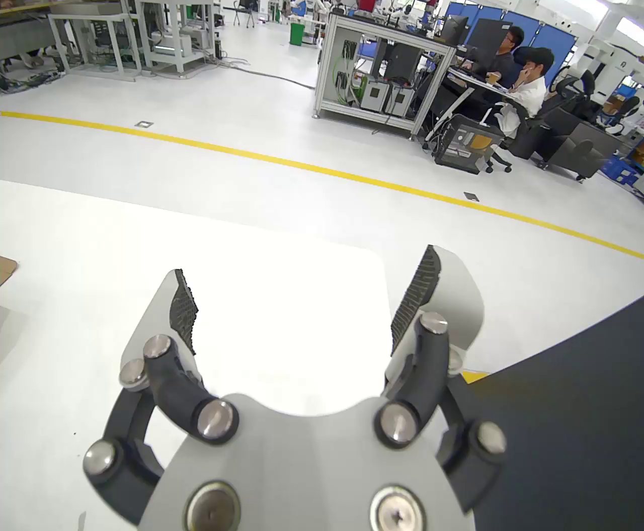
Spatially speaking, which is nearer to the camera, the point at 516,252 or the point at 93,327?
the point at 93,327

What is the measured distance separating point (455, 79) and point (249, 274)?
297.1cm

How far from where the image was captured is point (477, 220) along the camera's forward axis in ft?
5.93

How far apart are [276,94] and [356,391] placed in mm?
3371

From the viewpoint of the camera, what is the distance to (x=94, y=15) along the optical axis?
216.4 cm

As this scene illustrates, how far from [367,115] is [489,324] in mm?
2240

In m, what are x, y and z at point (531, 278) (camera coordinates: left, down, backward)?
(-1.418, 0.134, -1.484)

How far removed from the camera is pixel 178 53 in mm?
2693

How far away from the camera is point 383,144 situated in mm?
2418

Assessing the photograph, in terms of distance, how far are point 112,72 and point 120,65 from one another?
161 mm

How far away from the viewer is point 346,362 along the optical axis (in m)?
0.32

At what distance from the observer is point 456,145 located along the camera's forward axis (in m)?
2.23

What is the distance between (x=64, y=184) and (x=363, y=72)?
2.90 meters

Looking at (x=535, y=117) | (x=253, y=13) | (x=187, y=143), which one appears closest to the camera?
(x=187, y=143)

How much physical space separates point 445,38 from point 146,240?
10.443 ft

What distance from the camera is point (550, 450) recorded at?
0.45 m

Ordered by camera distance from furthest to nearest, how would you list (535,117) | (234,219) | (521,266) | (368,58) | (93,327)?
(368,58)
(535,117)
(521,266)
(234,219)
(93,327)

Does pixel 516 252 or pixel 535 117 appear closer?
pixel 516 252

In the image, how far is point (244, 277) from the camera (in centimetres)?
37.9

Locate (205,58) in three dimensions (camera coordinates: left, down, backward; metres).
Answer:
(1.533, -2.841, -3.279)

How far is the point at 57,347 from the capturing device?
0.896 feet

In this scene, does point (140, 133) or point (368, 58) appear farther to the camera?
point (368, 58)

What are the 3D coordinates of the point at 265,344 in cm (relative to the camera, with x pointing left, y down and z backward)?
(6.2, 11.4, -31.7)
